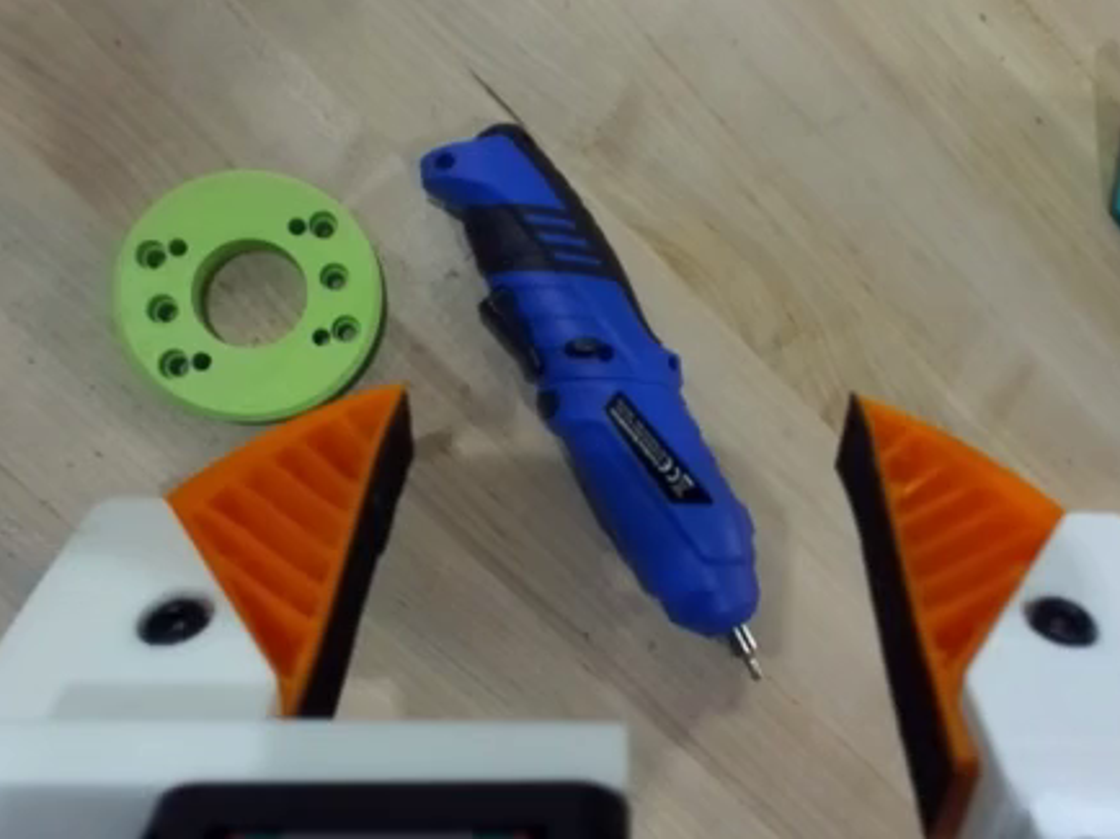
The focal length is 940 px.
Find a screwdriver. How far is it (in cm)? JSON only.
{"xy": [597, 401], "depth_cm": 32.3}
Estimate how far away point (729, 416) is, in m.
0.377
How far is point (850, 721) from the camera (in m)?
0.380
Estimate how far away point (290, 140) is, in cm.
34.6
